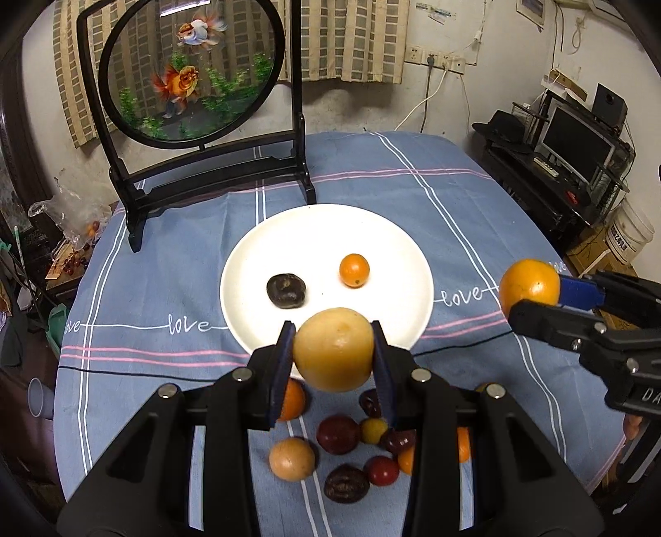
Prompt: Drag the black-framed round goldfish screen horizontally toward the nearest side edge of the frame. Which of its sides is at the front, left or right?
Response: left

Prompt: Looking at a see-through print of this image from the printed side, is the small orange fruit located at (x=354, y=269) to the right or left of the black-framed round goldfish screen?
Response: right

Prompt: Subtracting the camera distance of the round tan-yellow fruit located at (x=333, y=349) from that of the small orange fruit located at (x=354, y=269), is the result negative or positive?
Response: positive

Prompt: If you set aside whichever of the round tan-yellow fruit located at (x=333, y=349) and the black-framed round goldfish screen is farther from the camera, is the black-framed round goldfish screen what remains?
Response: no

